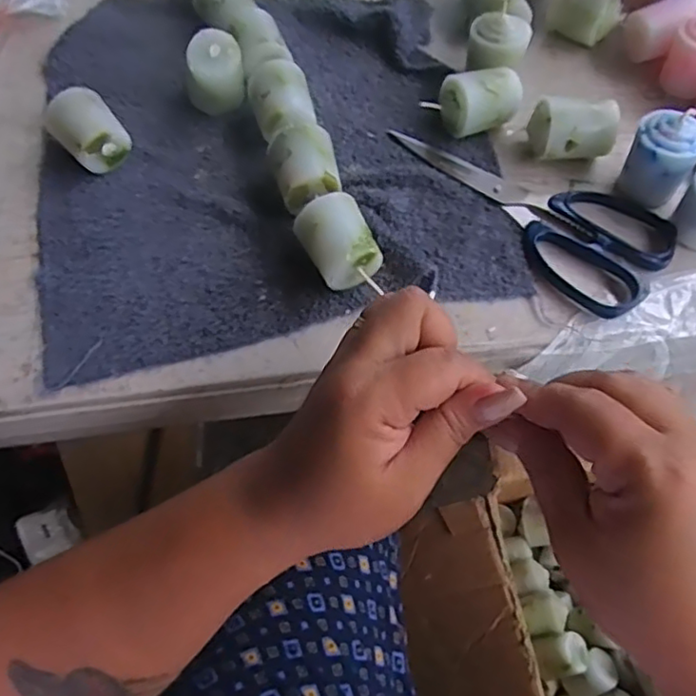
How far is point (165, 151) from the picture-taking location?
0.402m

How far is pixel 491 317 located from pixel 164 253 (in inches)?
7.63

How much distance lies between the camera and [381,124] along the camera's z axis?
0.412 metres

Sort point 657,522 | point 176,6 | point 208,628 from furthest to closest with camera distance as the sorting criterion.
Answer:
1. point 176,6
2. point 208,628
3. point 657,522

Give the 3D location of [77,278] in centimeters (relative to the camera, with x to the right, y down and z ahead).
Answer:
(-15.7, -4.1, 35.7)

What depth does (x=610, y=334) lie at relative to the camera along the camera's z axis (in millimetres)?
343

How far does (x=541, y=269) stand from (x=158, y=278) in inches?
8.74

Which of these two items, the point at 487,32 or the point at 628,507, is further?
the point at 487,32

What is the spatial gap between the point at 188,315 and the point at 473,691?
1.485 feet

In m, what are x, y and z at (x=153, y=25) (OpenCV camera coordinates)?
(-0.148, -0.246, 0.468)

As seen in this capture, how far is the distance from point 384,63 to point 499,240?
171 millimetres

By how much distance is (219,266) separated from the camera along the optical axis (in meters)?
0.360

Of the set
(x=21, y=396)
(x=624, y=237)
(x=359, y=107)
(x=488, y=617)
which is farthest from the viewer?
(x=488, y=617)

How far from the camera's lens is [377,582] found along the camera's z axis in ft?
1.570

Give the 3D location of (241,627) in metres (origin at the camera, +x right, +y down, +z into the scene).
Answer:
(-0.072, 0.189, 0.417)

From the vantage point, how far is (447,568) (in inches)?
23.75

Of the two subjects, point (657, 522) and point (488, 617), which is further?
point (488, 617)

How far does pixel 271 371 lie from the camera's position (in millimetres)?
342

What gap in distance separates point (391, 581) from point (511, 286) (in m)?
0.274

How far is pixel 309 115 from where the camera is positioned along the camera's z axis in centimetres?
38.9

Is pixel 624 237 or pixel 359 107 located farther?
pixel 359 107

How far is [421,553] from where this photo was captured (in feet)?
2.018

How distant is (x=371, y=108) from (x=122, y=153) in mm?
166
